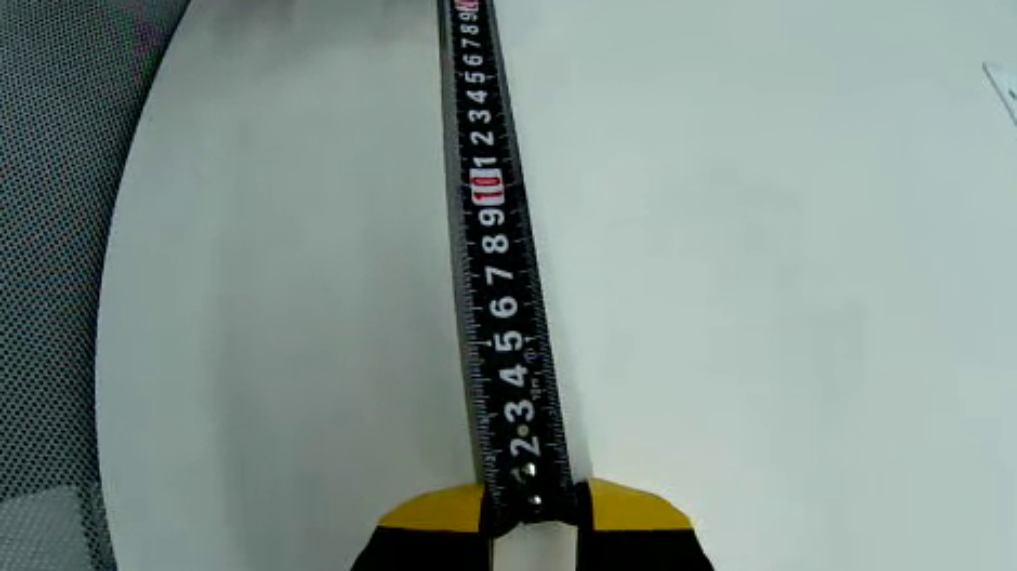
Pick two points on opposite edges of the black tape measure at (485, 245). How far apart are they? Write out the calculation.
Actual span ≈ 2.2 cm
Edge pixels: (453, 251), (530, 239)
Apparent span = √((530 - 453)² + (251 - 239)²) = 78 px
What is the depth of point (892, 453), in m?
0.121
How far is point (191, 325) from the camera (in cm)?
14.2
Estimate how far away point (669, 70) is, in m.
0.171
